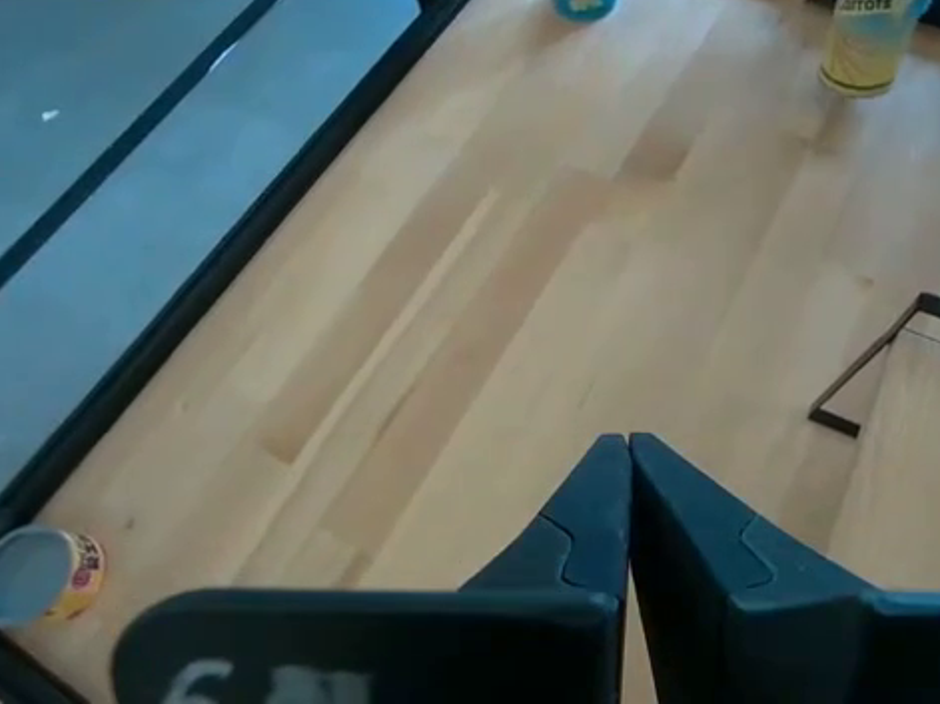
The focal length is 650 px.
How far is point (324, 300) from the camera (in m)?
0.54
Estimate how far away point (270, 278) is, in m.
0.55
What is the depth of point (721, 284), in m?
0.53
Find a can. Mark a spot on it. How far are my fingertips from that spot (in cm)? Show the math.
Where the fingertips would meet: pixel (620, 465), depth: about 11.0 cm
Can: pixel (42, 567), depth: about 43.0 cm
Forward = object depth - fingertip depth = 43.0 - 11.0 = 32.0 cm
Right of the fingertips: about -35.9 cm
Down from the fingertips: about 12.6 cm
Total distance = sqrt(forward^2 + right^2 + down^2) = sqrt(32.0^2 + (-35.9)^2 + 12.6^2) = 49.7 cm
